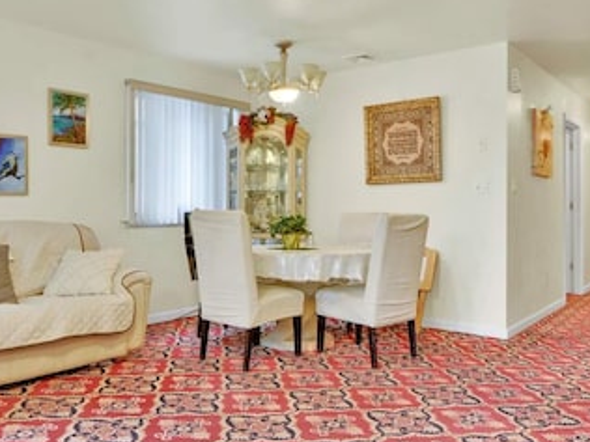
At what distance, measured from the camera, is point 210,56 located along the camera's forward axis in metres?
5.00

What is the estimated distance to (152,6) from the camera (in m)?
3.76

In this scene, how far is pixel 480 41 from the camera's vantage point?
457cm

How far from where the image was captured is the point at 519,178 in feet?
15.8

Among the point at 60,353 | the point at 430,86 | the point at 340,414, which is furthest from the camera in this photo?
the point at 430,86

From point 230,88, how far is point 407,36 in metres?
2.01

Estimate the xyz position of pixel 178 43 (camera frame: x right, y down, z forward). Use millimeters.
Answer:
(-937, -1414, 4625)

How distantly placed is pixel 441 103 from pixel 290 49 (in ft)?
4.42

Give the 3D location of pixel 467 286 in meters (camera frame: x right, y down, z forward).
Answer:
(1.42, 0.54, 4.75)

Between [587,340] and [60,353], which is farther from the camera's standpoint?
[587,340]

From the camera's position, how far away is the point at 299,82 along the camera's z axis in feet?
14.6

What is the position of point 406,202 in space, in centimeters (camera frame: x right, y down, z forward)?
(98, -16, 513)

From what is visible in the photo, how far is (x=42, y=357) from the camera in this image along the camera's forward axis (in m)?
3.19

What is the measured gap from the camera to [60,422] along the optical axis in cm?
262

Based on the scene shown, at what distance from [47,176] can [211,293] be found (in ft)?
5.57

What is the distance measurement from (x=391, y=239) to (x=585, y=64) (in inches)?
120

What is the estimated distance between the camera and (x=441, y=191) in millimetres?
4923

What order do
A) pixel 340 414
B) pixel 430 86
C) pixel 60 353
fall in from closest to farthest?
pixel 340 414, pixel 60 353, pixel 430 86

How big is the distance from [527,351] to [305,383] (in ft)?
5.91

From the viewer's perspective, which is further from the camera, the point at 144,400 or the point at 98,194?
the point at 98,194

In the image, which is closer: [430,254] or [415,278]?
[415,278]

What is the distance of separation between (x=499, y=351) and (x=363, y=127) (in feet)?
7.77

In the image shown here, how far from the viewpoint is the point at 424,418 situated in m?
2.70
